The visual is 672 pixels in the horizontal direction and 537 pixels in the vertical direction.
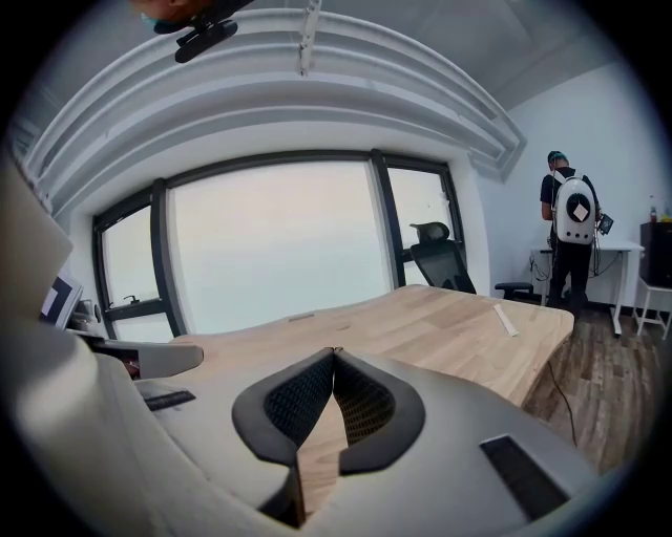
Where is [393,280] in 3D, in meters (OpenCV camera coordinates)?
(0.449, 0.104, 1.183)

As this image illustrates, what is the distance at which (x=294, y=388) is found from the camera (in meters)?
0.07

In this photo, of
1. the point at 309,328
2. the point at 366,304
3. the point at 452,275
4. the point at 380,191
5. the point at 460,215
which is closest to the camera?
the point at 309,328

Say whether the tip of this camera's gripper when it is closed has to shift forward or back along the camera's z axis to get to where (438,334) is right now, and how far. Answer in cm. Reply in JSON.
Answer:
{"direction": "forward", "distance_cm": 25.7}

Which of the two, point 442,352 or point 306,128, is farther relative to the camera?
point 306,128

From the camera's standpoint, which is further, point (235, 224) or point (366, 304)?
point (235, 224)

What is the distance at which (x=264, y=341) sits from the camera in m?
0.50

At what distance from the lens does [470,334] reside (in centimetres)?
31.5

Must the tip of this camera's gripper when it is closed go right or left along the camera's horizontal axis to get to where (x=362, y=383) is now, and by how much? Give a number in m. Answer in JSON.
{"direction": "right", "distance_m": 0.022}

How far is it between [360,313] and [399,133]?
1.21 metres

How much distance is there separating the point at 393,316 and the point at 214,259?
3.574ft

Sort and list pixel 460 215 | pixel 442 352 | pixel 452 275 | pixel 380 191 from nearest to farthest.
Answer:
1. pixel 442 352
2. pixel 452 275
3. pixel 380 191
4. pixel 460 215

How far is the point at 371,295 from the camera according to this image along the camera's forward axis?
3.927ft

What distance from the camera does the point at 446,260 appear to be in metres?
0.91

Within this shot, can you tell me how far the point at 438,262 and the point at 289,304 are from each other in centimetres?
99.8

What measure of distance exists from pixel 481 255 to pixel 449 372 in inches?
60.58

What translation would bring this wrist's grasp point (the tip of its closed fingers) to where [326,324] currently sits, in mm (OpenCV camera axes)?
(-28, 164, 471)

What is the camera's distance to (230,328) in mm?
932

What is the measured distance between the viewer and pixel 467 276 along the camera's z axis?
0.91 metres

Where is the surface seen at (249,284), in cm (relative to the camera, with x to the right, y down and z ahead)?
(-56.3, 11.5, 96.3)

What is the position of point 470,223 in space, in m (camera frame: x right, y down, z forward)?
(1.314, -0.421, 1.230)

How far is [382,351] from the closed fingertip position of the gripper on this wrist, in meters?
0.32

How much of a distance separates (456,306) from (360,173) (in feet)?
3.73

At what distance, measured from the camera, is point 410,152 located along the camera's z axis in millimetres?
1129

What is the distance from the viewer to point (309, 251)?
1061 mm

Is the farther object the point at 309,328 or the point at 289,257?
the point at 289,257

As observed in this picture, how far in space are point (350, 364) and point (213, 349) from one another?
0.63 m
